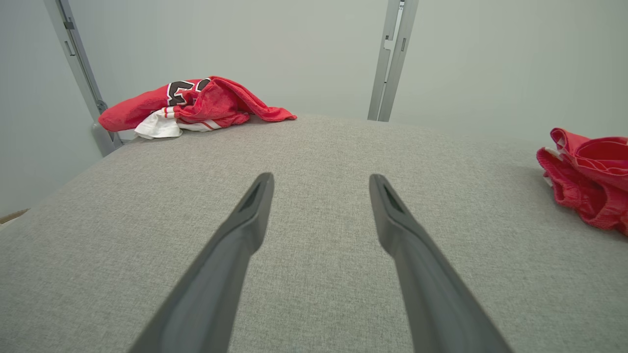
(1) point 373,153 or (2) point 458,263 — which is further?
(1) point 373,153

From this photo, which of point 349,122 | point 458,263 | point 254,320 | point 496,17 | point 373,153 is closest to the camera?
point 254,320

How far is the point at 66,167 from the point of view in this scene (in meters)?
0.609

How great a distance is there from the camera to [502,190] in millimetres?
295

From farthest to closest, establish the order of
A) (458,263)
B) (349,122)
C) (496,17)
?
(496,17), (349,122), (458,263)

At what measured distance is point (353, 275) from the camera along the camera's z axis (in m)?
0.202

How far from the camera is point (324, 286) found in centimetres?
19.5

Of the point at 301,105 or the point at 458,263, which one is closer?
the point at 458,263

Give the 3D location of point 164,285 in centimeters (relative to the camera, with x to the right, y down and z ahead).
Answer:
(-12.2, 9.6, 19.1)

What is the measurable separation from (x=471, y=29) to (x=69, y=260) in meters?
0.926

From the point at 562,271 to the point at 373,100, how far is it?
2.179 feet

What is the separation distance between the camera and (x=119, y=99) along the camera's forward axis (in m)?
0.866

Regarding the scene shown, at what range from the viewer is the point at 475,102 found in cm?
75.4

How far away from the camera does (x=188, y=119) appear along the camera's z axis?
0.378m

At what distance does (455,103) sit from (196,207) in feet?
2.670

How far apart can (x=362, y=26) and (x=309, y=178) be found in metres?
0.584

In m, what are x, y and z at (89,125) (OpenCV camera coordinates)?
(-0.641, -0.123, 0.659)

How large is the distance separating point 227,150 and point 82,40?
34.43 inches

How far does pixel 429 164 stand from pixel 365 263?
0.194m

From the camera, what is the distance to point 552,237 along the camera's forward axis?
0.237 meters

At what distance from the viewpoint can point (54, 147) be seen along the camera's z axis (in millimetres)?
574

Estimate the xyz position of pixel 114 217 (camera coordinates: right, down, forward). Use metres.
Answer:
(-0.206, 0.052, 0.241)

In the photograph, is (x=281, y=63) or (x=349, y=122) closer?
(x=349, y=122)
